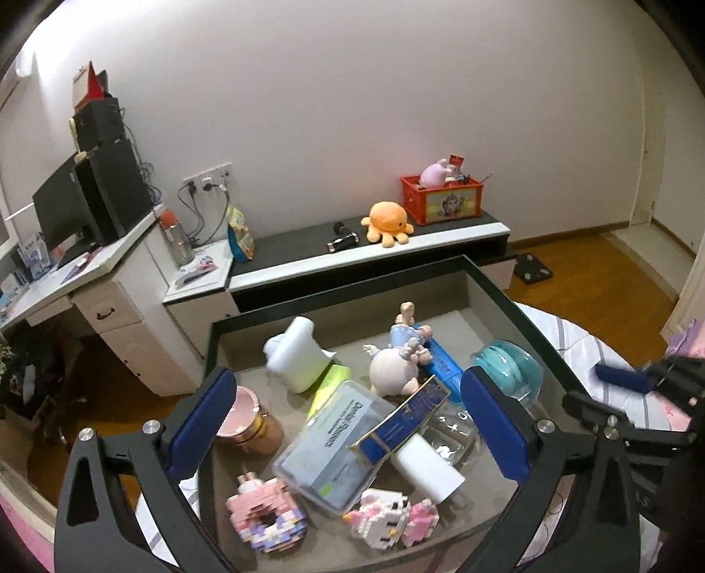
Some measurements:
Input: Is point <344, 229> further back in the scene than point <277, 480>? (yes/no)
Output: yes
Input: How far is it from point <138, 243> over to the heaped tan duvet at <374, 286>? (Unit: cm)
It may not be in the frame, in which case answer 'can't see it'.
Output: can't see it
Input: Looking at this photo, what's the depth of the dark-rimmed tray at <481, 303>? (Unit: cm)
It may not be in the frame, in which case answer 'can't see it'.
Output: 25.8 centimetres
